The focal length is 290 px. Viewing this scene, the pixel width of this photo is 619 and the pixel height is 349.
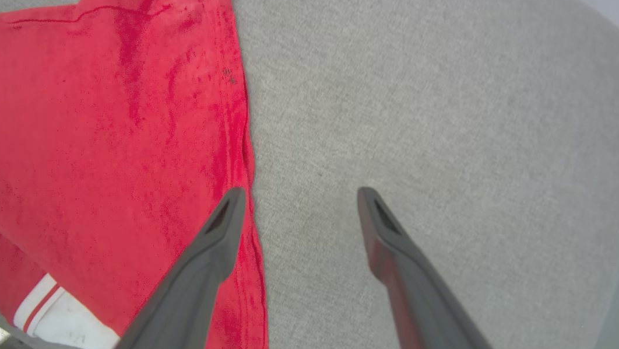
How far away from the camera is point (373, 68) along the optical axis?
0.234 metres

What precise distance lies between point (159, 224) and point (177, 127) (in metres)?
0.073

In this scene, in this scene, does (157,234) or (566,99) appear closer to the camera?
(157,234)

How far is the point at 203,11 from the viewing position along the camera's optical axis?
0.731 ft

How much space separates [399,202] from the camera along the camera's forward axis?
22.4cm

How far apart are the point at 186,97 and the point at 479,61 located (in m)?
0.244

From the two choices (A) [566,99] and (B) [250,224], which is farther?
(A) [566,99]

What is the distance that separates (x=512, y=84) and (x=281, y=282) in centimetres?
25.3

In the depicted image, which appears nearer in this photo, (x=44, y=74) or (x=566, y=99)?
(x=44, y=74)

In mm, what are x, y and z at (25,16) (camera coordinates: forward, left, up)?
(210, 228, 128)

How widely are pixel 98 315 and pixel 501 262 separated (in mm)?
306

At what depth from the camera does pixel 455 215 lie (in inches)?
8.96

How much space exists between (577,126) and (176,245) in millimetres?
350

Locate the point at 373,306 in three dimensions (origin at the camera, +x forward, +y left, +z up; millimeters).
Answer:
(216, -48, -99)

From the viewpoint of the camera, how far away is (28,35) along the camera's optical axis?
0.209 metres

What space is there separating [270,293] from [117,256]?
11.4cm

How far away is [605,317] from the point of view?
0.771ft

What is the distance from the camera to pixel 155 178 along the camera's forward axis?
206 mm

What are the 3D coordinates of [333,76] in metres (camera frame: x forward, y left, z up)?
(0.229, -0.018, 0.078)

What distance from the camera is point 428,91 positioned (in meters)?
0.237

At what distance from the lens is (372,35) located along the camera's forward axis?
9.38 inches
